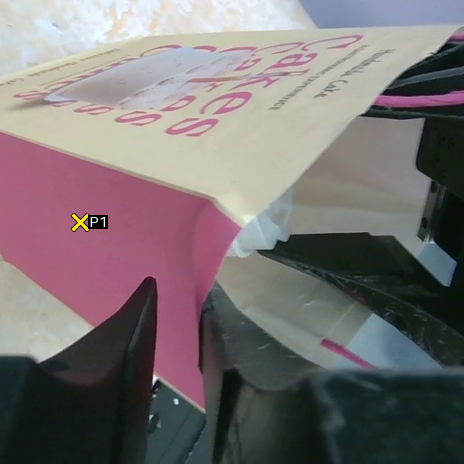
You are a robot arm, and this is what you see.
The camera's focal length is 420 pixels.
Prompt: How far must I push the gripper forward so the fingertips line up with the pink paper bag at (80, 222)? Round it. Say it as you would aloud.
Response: Three centimetres.

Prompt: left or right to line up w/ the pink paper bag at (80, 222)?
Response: Left.

